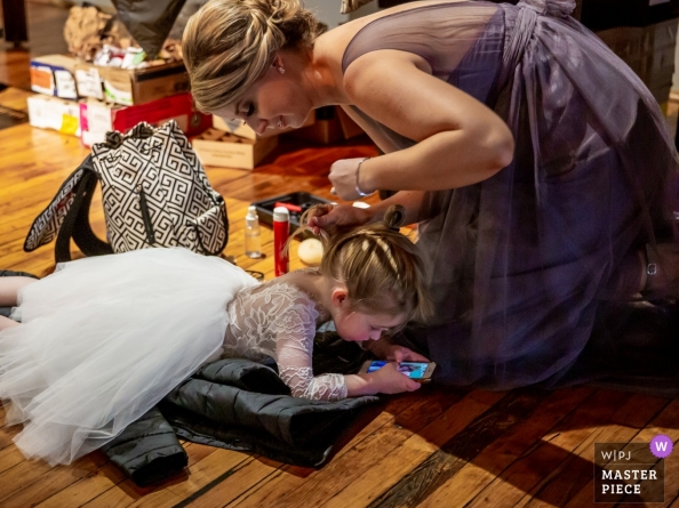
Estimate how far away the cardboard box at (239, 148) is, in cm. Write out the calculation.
Edges: (191, 140), (272, 150)
True size ≈ 30.3 cm
Apparent size = sqrt((272 - 191)^2 + (150 - 140)^2) = 82 px
Focal length ≈ 910 px
Distance from the camera = focal length * true size / apparent size = 910 * 30.3 / 82 = 336.3 cm
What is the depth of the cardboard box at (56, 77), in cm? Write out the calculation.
Edges: (30, 77), (74, 77)
True size ≈ 18.3 cm
Apparent size = 74 - 30 = 44 px
Distance from the camera = focal length * true size / apparent size = 910 * 18.3 / 44 = 378.5 cm
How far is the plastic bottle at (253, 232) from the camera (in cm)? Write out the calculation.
Edges: (249, 206), (254, 258)
True size ≈ 15.3 cm
Apparent size = sqrt((254 - 249)^2 + (258 - 206)^2) = 52 px
Distance from the camera = focal length * true size / apparent size = 910 * 15.3 / 52 = 267.8 cm
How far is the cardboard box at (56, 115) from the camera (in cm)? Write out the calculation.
Edges: (27, 108), (79, 119)
True size ≈ 21.6 cm
Apparent size = sqrt((79 - 27)^2 + (119 - 108)^2) = 53 px
Distance from the camera = focal length * true size / apparent size = 910 * 21.6 / 53 = 370.9 cm
